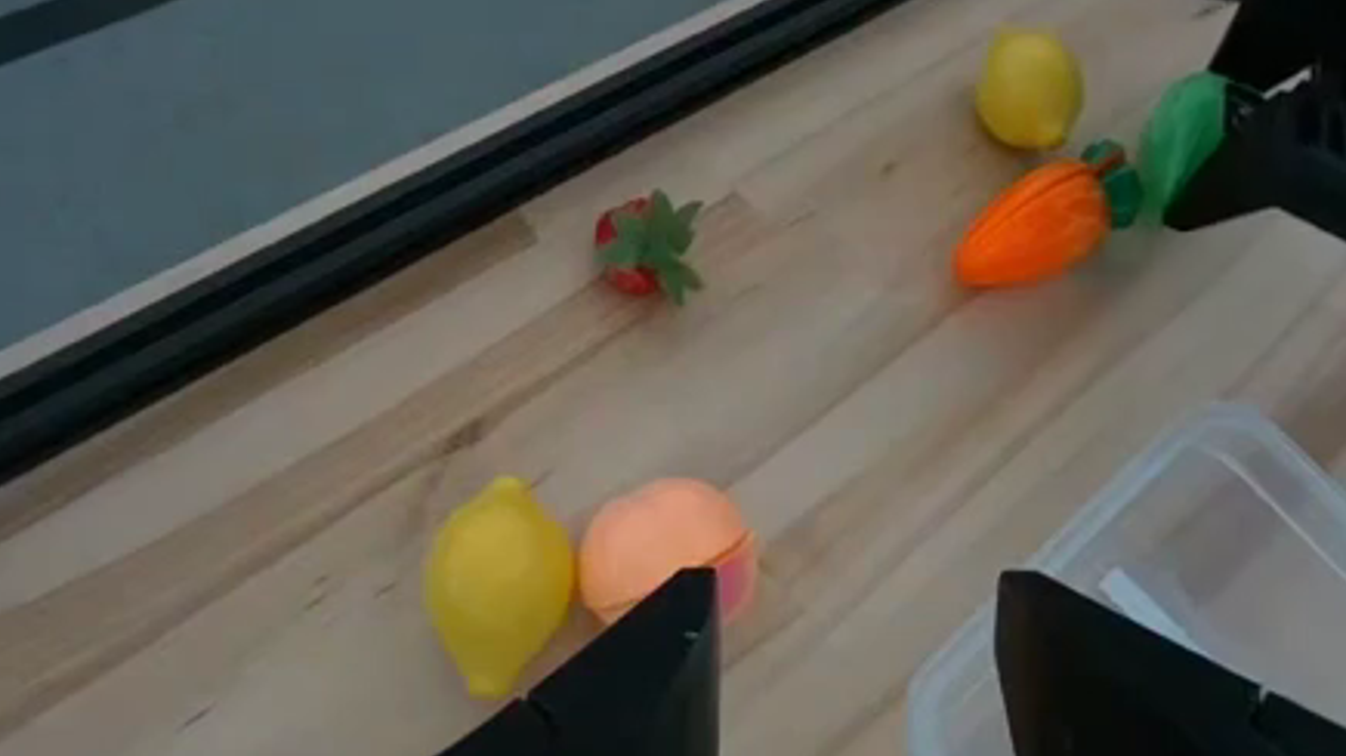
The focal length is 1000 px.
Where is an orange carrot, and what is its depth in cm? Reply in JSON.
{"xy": [1032, 220], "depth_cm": 38.1}
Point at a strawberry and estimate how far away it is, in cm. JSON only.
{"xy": [649, 245], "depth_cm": 34.7}
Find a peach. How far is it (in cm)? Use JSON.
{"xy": [668, 541], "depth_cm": 28.8}
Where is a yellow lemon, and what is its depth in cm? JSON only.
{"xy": [495, 581], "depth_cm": 27.9}
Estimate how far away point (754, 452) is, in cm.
35.3
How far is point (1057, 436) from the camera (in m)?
0.38
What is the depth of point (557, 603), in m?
0.29
